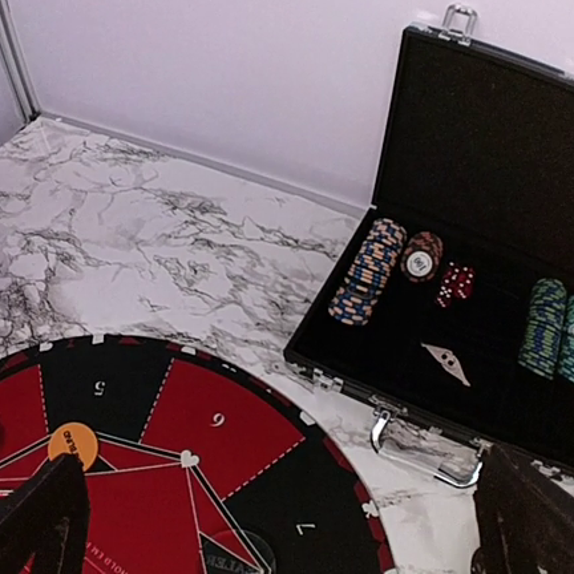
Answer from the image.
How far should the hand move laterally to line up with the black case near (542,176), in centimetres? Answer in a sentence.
Lining my fingers up with the black case near (542,176) takes a sideways move of 24.9 cm right.
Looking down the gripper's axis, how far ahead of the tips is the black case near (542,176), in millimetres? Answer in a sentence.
To be level with the black case near (542,176), the gripper must still advance 309 mm.
